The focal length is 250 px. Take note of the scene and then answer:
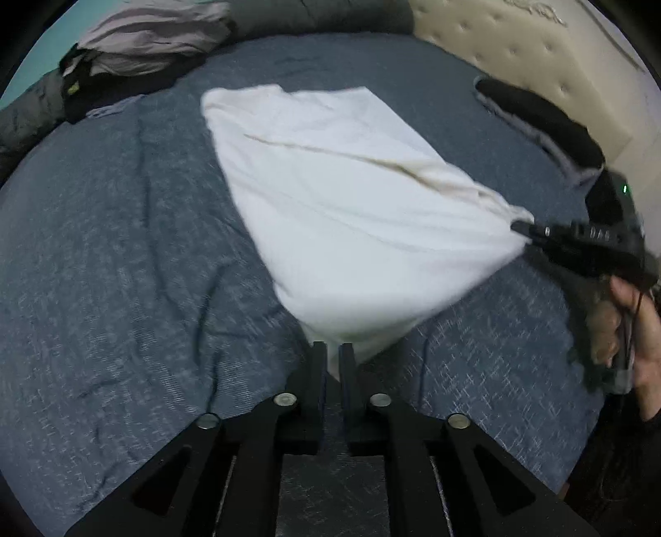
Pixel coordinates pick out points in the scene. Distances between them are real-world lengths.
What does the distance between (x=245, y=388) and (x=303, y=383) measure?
8.8cm

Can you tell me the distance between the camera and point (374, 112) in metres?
0.29

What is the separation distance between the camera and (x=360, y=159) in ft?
0.76

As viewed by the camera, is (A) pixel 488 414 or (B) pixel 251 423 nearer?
(B) pixel 251 423

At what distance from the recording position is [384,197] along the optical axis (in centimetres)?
21.3

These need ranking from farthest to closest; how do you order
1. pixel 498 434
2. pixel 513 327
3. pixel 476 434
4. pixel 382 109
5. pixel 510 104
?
pixel 510 104 → pixel 382 109 → pixel 513 327 → pixel 498 434 → pixel 476 434

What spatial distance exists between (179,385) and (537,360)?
11.85 inches

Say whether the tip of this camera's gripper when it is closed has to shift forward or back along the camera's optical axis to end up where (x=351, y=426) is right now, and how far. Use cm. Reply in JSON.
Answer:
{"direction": "back", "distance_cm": 6.0}

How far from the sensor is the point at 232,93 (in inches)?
9.39

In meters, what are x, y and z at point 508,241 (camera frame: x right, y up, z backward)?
(0.172, 0.043, -0.210)

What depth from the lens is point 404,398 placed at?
0.16m

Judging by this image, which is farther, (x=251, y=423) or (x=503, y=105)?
(x=503, y=105)

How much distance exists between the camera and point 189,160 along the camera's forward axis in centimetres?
22.8

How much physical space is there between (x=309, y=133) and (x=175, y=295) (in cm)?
20.0

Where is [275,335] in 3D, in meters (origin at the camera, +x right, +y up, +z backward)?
(-0.041, -0.036, -0.176)

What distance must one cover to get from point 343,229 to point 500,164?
30.3cm

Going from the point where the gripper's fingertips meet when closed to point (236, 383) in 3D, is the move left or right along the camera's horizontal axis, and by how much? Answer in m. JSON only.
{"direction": "left", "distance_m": 0.066}

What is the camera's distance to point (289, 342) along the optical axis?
0.17 meters

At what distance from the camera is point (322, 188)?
0.682ft

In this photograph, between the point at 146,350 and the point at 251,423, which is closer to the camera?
the point at 251,423

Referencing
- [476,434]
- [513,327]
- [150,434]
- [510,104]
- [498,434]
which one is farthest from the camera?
[510,104]

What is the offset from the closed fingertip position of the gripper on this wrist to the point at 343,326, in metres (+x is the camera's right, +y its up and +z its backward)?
(0.007, 0.007, -0.038)

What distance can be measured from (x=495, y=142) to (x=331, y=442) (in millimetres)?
482

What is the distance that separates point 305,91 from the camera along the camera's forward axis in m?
0.32

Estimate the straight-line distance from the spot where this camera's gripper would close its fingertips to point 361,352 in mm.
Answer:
47

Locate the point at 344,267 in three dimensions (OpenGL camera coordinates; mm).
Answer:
(7, 12, -178)

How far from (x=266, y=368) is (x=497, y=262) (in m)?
0.22
